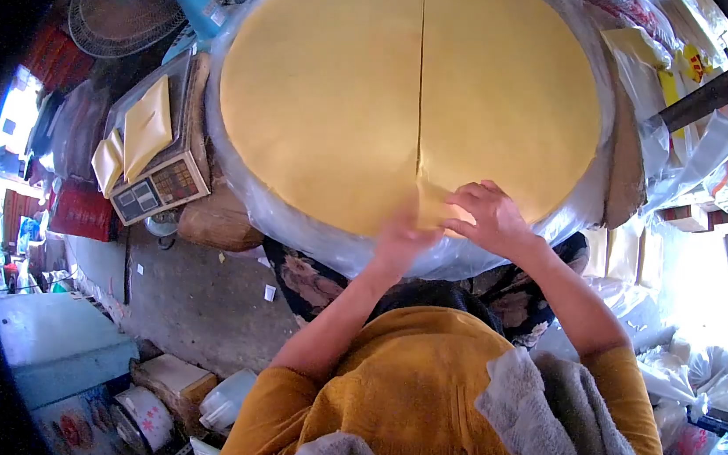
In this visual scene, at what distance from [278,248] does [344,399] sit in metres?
0.330

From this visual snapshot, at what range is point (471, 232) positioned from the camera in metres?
0.332

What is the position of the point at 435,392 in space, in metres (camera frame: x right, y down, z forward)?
(0.068, 0.170, 0.233)

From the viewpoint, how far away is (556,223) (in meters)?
0.390

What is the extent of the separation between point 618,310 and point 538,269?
29.08 inches

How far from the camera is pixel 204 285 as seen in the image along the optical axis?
91.0 centimetres

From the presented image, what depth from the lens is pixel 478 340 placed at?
31.2cm

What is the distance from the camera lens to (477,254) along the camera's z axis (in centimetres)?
45.0

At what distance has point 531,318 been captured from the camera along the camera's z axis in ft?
1.418

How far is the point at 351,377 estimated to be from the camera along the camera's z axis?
25.4 cm

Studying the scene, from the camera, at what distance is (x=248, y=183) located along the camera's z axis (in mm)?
435

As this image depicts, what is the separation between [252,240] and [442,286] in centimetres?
36.3

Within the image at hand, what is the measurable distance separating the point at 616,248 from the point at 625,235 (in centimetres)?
5.4

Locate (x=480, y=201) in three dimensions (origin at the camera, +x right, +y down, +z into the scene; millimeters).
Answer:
(145, -33, 316)

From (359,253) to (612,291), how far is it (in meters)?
0.801

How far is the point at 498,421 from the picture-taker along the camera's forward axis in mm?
165

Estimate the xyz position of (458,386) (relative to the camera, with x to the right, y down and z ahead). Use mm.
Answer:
(95, 170, 239)
